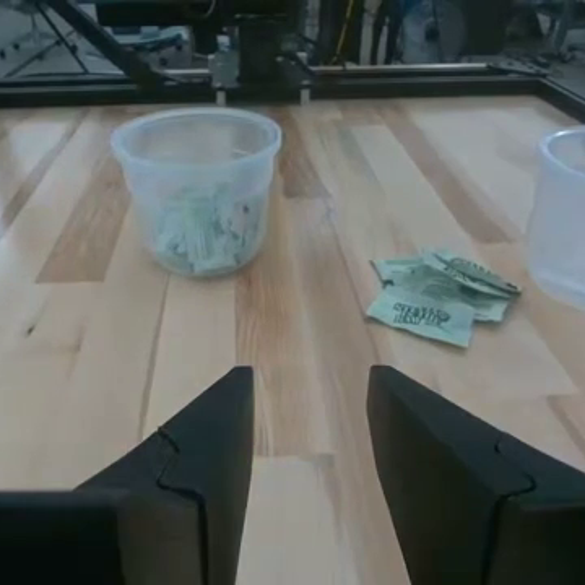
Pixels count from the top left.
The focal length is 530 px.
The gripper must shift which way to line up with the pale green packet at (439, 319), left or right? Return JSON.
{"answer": "right"}
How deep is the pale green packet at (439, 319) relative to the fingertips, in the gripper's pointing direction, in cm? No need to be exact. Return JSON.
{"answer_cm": 19}
